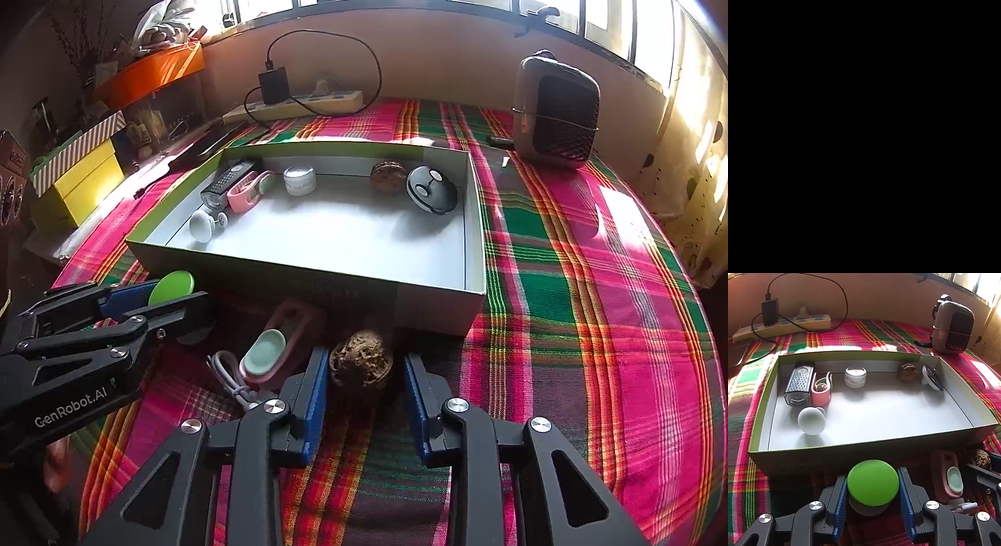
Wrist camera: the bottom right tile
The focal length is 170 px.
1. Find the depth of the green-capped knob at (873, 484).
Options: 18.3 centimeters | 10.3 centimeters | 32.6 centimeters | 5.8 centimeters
10.3 centimeters
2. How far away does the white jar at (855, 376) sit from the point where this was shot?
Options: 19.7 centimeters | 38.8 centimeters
19.7 centimeters
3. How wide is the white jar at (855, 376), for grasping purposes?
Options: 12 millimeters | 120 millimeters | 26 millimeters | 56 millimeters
26 millimeters
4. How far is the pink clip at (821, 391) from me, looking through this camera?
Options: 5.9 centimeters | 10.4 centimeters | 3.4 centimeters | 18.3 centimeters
18.3 centimeters
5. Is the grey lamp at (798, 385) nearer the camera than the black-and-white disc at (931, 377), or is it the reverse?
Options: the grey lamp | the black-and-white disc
the grey lamp
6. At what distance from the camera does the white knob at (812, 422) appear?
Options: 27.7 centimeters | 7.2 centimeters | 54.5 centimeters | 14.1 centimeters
14.1 centimeters
